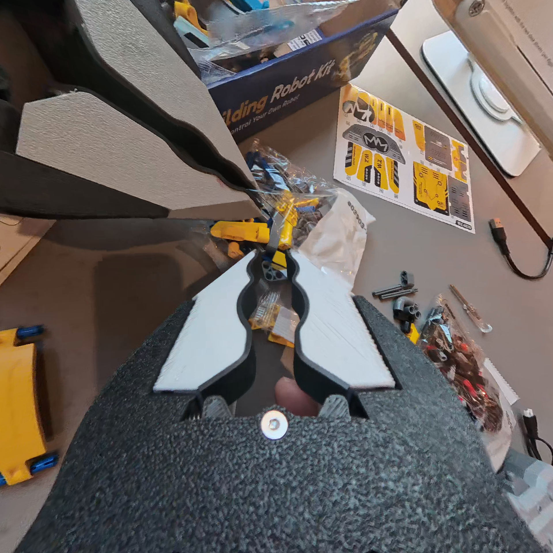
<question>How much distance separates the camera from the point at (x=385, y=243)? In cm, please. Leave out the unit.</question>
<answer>22.1</answer>
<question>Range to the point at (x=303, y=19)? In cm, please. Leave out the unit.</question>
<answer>12.6</answer>
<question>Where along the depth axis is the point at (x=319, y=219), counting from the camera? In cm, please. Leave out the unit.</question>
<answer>16.3</answer>
